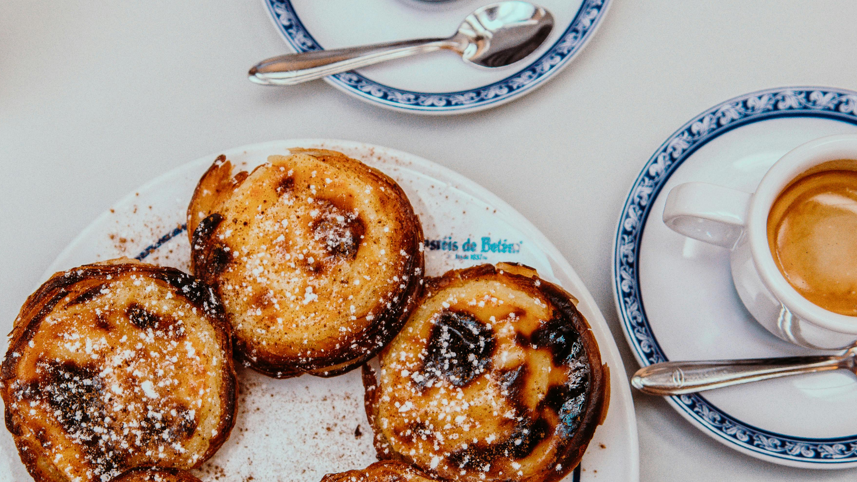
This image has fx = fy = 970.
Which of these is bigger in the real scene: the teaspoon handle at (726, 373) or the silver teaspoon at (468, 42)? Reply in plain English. I think the silver teaspoon.
